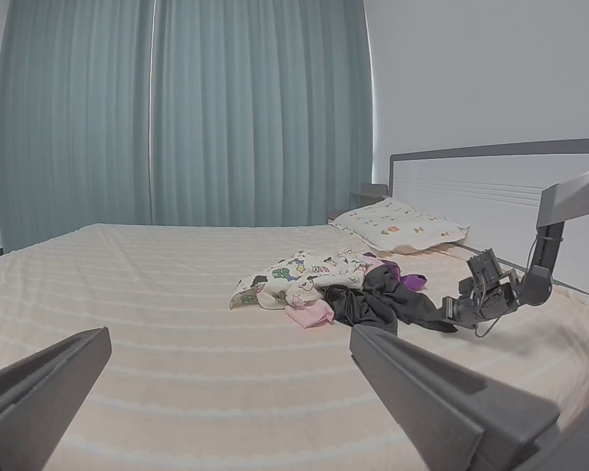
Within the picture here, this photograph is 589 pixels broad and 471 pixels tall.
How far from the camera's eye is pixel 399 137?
5.368 feet

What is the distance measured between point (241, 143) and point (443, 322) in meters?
1.654

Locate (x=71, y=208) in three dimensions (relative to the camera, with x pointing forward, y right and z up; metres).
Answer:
(1.626, -1.770, 0.180)

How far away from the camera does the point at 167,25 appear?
1454 mm

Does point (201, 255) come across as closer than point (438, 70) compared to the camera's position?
Yes

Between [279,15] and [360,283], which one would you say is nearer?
[360,283]

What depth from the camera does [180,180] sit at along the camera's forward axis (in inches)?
69.76

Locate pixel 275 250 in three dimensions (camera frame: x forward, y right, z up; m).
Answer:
(1.138, -0.081, -0.065)

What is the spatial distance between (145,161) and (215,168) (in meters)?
0.535

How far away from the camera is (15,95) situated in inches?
48.86

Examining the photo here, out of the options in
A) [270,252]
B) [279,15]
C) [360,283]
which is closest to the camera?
[360,283]

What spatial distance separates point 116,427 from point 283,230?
135.3 cm

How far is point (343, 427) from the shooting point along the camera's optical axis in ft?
1.105

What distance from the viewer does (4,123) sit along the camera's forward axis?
127.1 centimetres

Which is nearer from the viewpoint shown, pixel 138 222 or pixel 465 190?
pixel 465 190

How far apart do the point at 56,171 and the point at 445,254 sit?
8.626 feet

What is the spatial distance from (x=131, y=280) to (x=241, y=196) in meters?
1.270

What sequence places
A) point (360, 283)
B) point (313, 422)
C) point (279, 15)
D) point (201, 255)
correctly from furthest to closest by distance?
1. point (279, 15)
2. point (201, 255)
3. point (360, 283)
4. point (313, 422)

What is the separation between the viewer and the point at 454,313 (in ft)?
1.758

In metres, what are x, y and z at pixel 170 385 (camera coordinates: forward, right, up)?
(0.367, -0.183, -0.247)

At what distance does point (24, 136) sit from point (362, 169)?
9.401 feet

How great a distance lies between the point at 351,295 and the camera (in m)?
0.646

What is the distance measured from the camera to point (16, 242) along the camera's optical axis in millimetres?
1561
